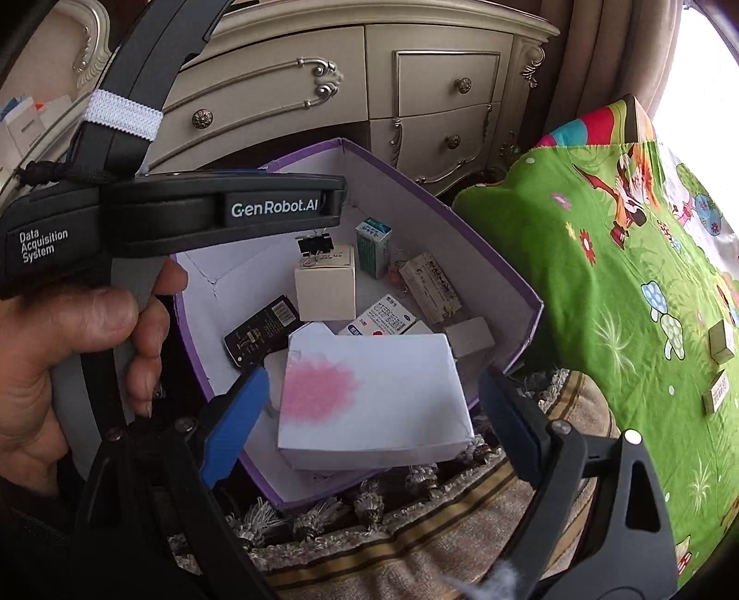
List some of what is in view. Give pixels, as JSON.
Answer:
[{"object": "tasselled brown cushion", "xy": [416, 531]}, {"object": "pink blotch", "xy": [317, 390]}, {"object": "purple box", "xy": [444, 203]}, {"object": "clip", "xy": [315, 245]}]

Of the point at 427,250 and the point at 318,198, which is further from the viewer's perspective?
the point at 427,250

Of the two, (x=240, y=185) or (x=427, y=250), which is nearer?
(x=240, y=185)

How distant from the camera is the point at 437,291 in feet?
0.961

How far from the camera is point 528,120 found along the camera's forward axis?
17.81 inches

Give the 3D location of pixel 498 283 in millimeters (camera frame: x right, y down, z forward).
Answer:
(107, -3, 228)

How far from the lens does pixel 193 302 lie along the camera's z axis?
0.246 meters

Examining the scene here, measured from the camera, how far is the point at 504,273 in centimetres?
21.7

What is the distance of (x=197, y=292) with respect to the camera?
10.85 inches

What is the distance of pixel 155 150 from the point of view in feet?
0.870

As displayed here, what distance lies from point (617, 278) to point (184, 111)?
0.529 meters

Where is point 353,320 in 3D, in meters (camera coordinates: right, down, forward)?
(-0.020, 0.032, 0.273)

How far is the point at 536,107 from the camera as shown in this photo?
42.0cm

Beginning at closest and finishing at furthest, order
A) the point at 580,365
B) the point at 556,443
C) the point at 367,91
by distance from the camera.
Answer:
the point at 556,443 < the point at 580,365 < the point at 367,91

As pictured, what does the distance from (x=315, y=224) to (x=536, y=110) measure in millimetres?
585

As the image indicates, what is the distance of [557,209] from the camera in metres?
0.215

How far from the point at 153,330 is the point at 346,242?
296 mm

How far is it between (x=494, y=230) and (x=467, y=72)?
0.973 ft
